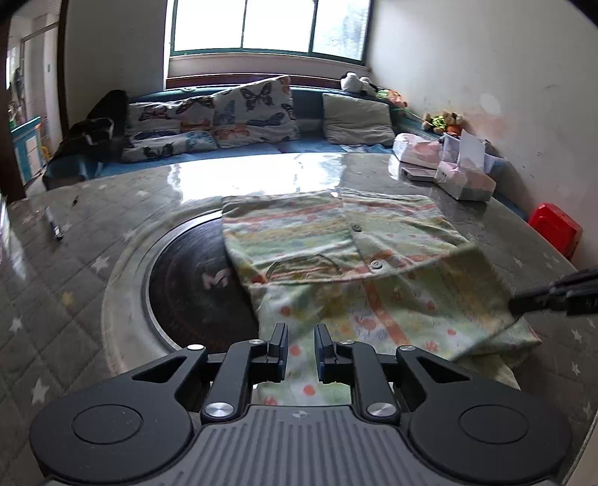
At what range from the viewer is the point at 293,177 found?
0.464 meters

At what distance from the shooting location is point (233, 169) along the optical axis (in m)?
0.474

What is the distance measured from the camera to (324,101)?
1.792 m

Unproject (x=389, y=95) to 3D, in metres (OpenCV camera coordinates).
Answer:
(0.785, -1.483, 2.038)

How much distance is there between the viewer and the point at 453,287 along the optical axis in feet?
0.818

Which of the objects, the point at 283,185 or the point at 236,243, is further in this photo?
the point at 283,185

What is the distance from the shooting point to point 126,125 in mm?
1317

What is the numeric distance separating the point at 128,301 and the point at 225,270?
0.344 feet

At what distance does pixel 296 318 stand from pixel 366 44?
322.0cm

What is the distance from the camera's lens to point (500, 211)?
0.498m

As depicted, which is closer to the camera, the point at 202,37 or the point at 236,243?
the point at 236,243

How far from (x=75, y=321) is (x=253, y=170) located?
38.1 centimetres

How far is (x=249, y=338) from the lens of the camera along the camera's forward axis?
8.60 inches

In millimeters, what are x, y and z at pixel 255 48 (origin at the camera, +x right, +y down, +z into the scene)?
(-423, -2025, 2012)

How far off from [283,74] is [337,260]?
101.32 inches

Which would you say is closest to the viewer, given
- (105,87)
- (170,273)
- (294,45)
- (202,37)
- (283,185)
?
(170,273)

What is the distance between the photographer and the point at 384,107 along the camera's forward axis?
74.31 inches

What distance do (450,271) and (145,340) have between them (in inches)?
11.62

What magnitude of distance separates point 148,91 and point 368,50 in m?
2.267

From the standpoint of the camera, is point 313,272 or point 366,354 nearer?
point 366,354

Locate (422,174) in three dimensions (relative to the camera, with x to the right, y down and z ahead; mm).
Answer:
(267, -196, 547)

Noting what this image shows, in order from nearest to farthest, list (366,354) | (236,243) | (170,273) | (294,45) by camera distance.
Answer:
1. (366,354)
2. (170,273)
3. (236,243)
4. (294,45)

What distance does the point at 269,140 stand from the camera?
166.7 centimetres
